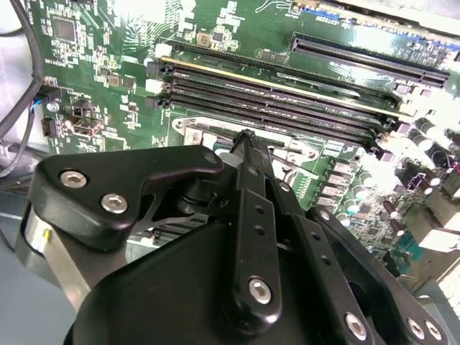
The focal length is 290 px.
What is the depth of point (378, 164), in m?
0.202
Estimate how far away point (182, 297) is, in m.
0.064
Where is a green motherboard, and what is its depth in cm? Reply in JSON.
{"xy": [159, 73], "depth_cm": 16.0}
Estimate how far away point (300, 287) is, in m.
0.081
